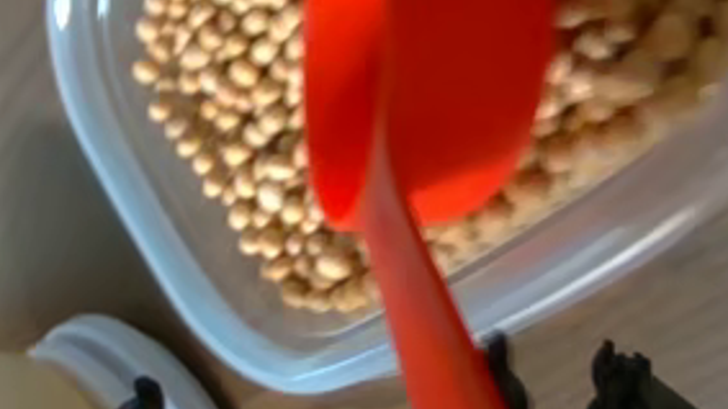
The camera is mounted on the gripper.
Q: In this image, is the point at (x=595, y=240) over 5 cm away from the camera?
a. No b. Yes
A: b
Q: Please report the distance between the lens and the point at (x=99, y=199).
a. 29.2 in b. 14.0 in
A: b
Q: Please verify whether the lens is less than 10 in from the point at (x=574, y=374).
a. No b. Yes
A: b
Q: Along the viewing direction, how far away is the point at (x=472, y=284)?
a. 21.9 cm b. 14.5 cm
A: b
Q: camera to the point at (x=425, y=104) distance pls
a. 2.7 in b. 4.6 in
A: b
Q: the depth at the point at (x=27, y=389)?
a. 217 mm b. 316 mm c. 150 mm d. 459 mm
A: b
